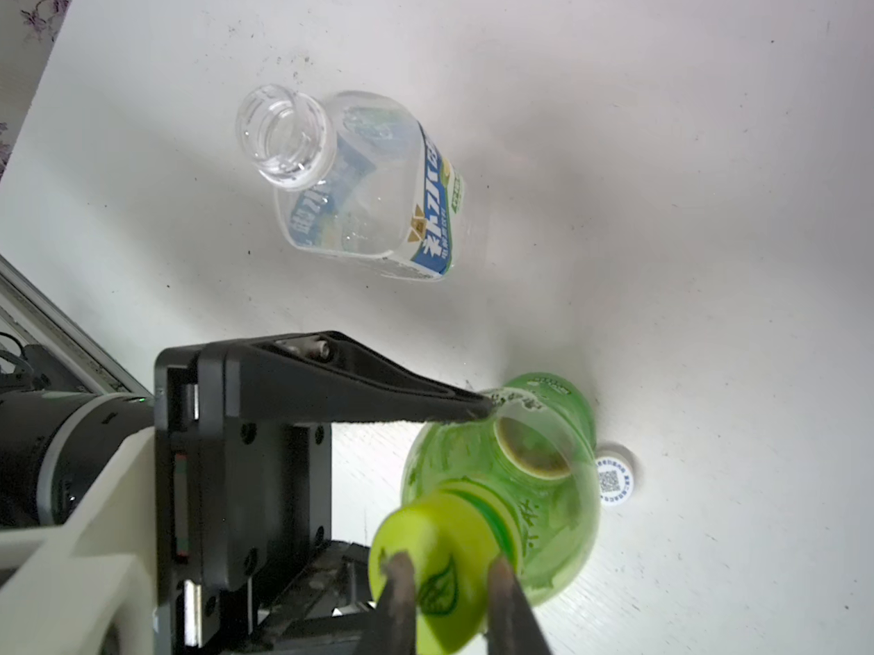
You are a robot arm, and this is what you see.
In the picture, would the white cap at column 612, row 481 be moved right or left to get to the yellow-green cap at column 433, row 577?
left
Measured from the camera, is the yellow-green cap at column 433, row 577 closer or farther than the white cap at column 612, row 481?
closer
